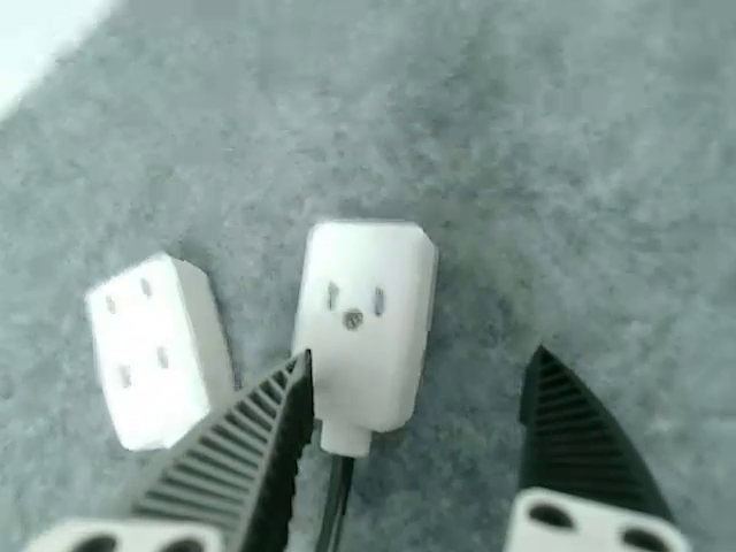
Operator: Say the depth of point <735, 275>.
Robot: Around 12.9 centimeters.
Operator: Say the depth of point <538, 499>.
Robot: Around 7.7 centimeters.
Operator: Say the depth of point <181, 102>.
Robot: Around 19.0 centimeters.
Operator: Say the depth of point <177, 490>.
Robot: Around 8.2 centimeters.
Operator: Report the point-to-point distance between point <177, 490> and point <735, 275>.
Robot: The distance is about 13.5 centimeters.
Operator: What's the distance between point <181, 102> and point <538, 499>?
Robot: Roughly 17.3 centimeters in a straight line.
